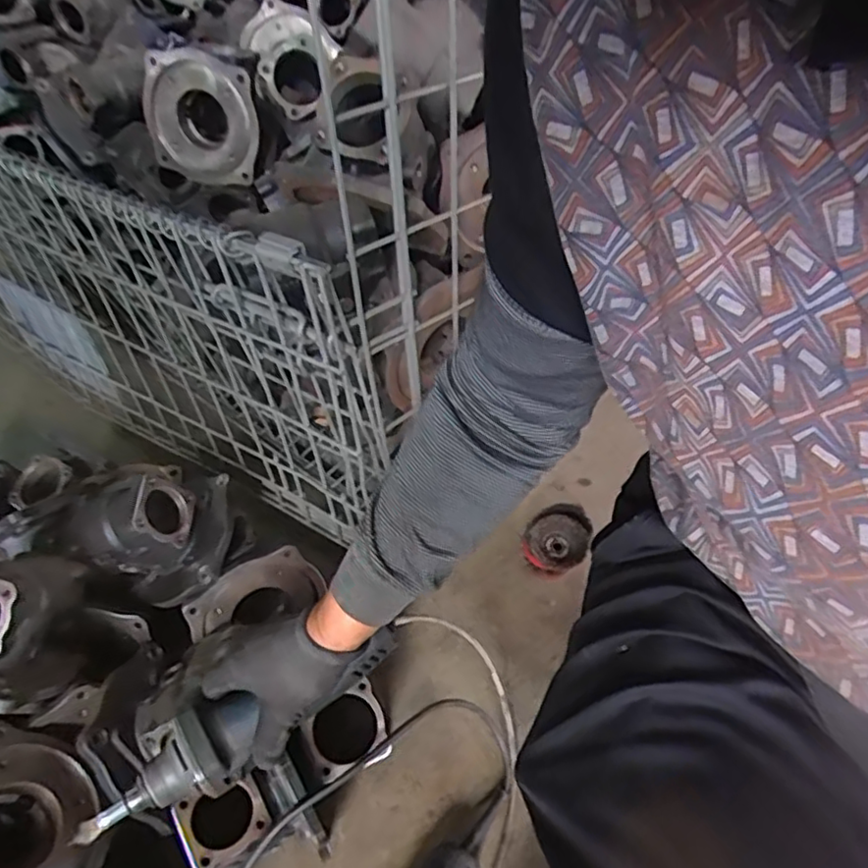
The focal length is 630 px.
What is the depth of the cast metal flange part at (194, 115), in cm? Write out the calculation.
Edge pixels: (199, 48), (200, 184)
Physical size ≈ 16.2 cm
Apparent size = √((200 - 199)² + (184 - 48)²) = 136 px
Distance = focal length × physical size / apparent size = 630 × 16.2 / 136 = 75.0 cm
